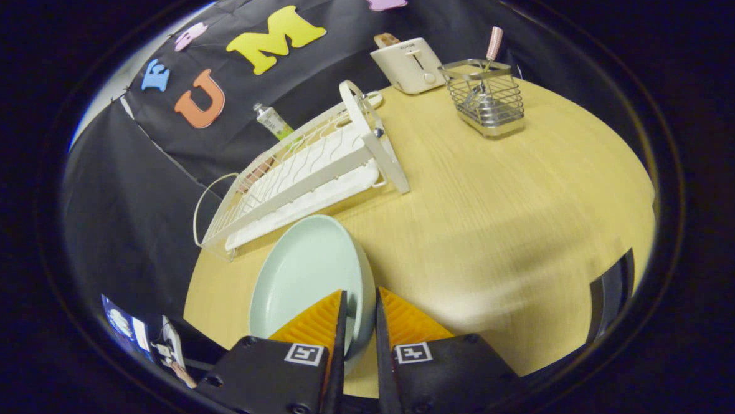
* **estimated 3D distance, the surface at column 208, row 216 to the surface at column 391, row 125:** 106 cm.
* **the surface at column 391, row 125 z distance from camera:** 38 cm.
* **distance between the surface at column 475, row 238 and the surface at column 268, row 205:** 23 cm.
